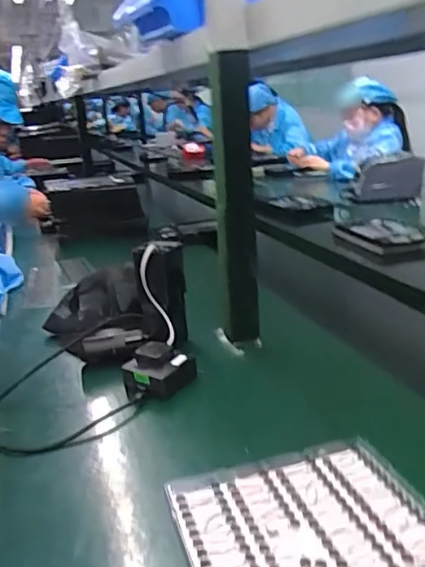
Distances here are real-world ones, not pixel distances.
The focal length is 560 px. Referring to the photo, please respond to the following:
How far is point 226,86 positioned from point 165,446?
48.2 centimetres

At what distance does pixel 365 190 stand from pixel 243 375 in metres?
1.106

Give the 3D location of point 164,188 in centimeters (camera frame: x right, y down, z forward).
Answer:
(-21.6, -41.5, 247.3)

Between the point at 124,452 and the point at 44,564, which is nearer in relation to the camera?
the point at 44,564

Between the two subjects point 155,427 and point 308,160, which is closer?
point 155,427

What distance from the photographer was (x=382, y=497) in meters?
0.497

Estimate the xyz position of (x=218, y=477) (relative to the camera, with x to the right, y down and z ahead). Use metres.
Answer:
(0.006, 0.189, 0.530)

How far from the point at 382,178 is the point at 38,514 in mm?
1461

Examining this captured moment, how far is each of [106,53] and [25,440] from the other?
5.315 ft

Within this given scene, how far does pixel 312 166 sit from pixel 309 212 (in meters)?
0.683

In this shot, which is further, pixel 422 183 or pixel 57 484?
pixel 422 183

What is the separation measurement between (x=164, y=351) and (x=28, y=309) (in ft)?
1.398

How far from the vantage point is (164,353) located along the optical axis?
0.722 meters

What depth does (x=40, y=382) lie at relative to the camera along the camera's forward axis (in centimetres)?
73.6

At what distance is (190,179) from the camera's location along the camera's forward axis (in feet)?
8.742

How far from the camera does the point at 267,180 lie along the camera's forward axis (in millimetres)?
2322

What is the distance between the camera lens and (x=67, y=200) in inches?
59.08

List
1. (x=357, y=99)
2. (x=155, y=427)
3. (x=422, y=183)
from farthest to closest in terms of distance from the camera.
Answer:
(x=357, y=99)
(x=422, y=183)
(x=155, y=427)

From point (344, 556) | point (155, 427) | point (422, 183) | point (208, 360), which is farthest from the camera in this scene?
point (422, 183)

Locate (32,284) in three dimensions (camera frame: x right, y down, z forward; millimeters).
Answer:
(-400, 3, 1216)

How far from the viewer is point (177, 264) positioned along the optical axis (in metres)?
0.961

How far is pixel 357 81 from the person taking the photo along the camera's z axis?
2168 millimetres

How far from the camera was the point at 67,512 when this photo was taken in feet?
1.671
